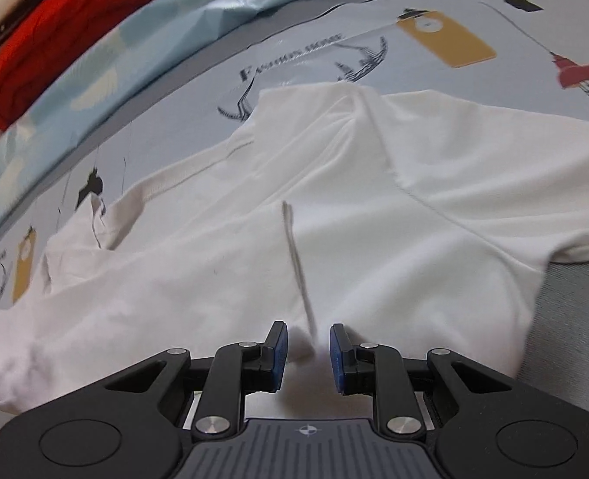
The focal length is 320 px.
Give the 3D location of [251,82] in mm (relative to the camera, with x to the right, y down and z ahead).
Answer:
(-49, -175, 332)

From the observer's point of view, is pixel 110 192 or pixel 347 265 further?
pixel 110 192

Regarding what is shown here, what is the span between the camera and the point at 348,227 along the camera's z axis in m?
0.212

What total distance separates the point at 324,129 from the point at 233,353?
0.699 feet

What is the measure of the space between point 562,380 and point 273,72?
0.375m

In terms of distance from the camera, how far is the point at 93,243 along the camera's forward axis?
1.007ft

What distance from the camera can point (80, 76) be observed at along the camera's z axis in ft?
1.668

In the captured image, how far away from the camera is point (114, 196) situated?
33.3 cm

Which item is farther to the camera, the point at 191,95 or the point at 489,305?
the point at 191,95

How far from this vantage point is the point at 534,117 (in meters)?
0.197

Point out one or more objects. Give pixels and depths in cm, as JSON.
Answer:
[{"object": "white T-shirt", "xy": [312, 223], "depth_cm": 22.2}, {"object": "bed sheet", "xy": [529, 33], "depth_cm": 23.8}]

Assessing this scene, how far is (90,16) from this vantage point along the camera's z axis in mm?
441

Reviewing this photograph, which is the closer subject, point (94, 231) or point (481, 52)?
point (481, 52)

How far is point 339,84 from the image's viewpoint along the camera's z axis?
0.882 feet

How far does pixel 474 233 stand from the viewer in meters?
0.178

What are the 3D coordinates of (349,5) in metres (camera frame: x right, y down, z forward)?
(0.070, -0.317, 0.353)

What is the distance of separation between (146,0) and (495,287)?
2.392ft

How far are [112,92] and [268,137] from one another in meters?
0.370
